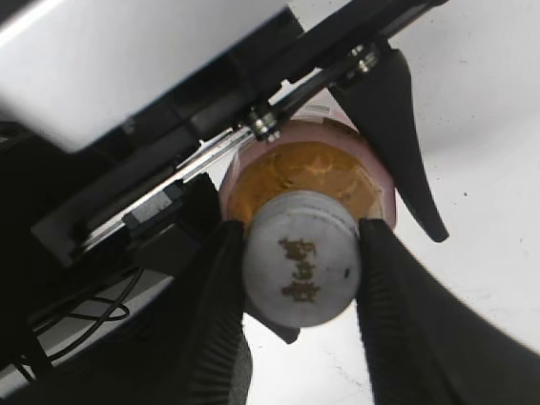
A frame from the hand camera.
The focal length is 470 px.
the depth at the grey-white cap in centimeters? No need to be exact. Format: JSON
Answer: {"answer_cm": 11}
